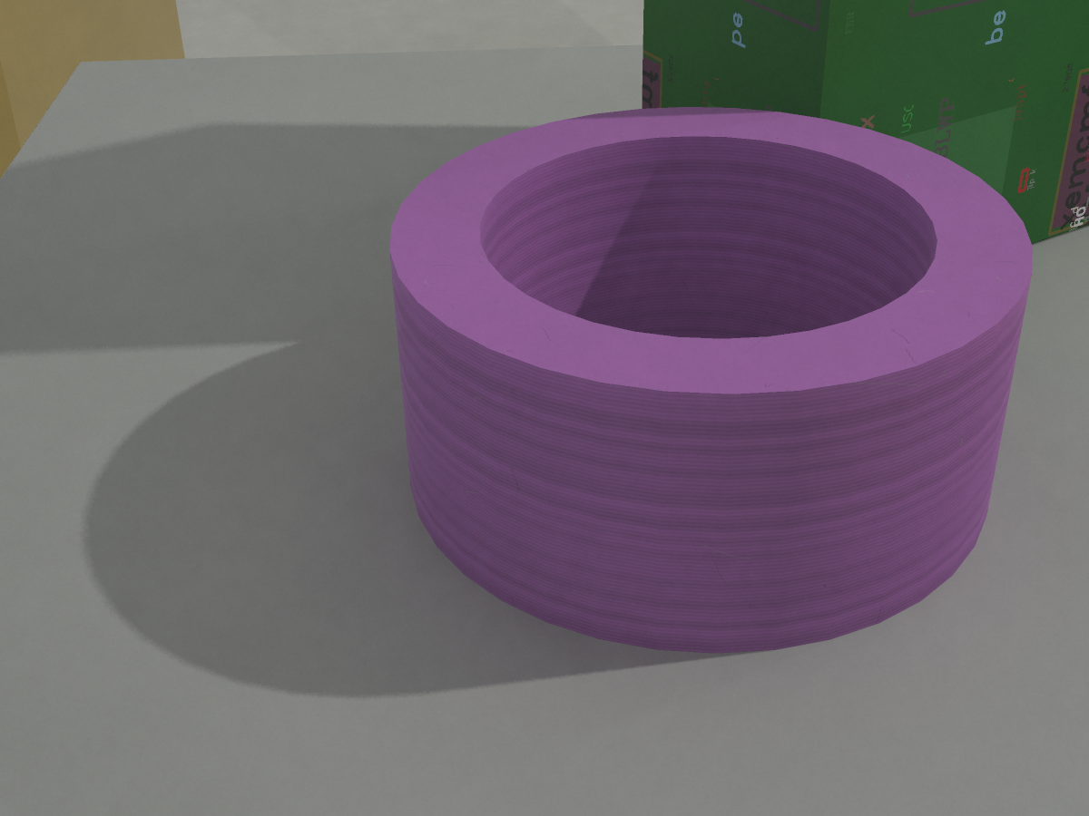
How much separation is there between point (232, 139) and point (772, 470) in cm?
24.4

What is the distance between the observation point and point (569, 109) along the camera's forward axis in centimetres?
41.5

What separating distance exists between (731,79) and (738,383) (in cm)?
12.6

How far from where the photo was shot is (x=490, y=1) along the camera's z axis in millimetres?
2996

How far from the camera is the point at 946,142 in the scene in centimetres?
30.6

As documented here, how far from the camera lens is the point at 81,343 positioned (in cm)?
30.9

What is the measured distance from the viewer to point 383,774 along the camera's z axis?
205mm

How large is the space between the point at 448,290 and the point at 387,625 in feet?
0.179

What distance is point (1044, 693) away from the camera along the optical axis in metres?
0.216

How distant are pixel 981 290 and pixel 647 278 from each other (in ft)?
0.274

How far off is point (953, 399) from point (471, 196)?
91 mm

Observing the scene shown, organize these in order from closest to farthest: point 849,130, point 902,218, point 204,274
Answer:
point 902,218 → point 849,130 → point 204,274

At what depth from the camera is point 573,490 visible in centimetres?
21.4

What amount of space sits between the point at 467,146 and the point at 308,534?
172 millimetres

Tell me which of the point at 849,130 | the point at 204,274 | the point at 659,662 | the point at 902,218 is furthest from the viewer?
the point at 204,274

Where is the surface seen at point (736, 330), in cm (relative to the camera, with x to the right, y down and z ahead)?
(3.9, -1.6, 29.5)

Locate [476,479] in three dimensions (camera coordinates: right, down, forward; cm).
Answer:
(-1.1, 1.1, 22.6)

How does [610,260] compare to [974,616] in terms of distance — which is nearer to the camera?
[974,616]

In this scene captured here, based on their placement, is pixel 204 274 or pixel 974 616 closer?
pixel 974 616

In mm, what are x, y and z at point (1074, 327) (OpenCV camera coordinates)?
(113, -17, 306)

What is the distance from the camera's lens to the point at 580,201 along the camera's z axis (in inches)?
10.82

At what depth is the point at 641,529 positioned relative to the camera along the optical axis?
0.213 m

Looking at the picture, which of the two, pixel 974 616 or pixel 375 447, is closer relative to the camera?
pixel 974 616
